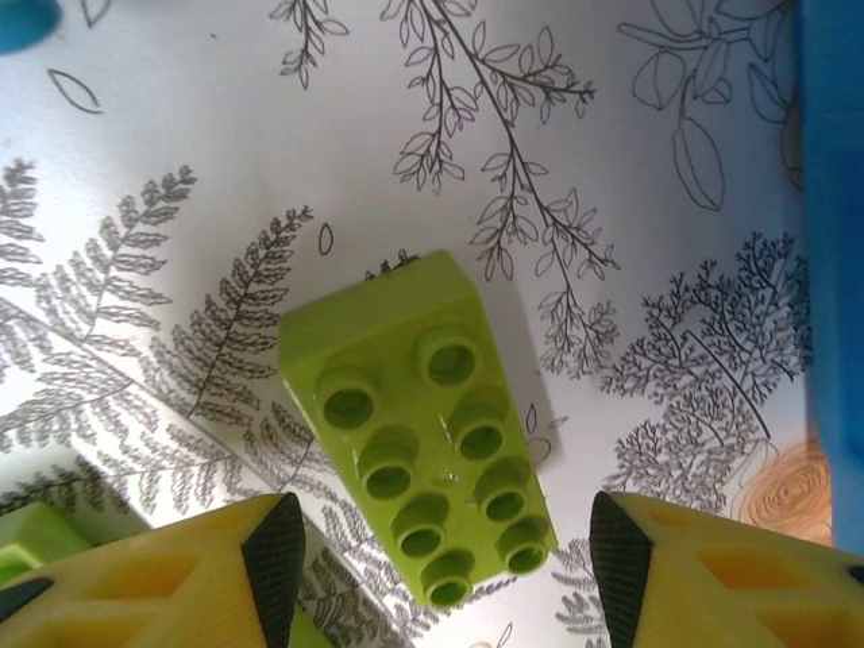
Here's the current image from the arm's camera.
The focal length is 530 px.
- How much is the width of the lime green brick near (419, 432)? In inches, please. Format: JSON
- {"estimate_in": 1.2}
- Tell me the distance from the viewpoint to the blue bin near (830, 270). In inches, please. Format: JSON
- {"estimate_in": 3.2}
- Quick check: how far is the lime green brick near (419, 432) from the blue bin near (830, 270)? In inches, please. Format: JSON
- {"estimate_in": 2.8}
